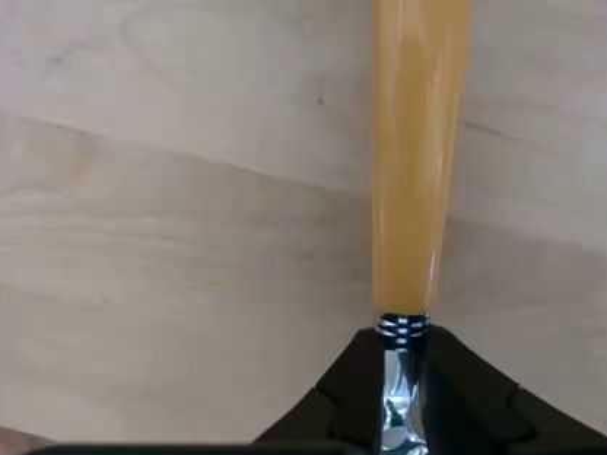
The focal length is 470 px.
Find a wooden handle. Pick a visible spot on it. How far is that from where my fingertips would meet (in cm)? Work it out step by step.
Where the fingertips would meet: at (397, 345), depth: about 10.9 cm
Wooden handle: at (422, 26), depth: about 8.2 cm
Forward = object depth - fingertip depth = 8.2 - 10.9 = -2.7 cm
Right of the fingertips: about 0.2 cm
Down from the fingertips: about -6.0 cm
Total distance = sqrt(forward^2 + right^2 + down^2) = sqrt((-2.7)^2 + 0.2^2 + (-6.0)^2) = 6.6 cm
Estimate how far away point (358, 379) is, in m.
0.076
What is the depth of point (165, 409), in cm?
13.7
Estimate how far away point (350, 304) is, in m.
0.122
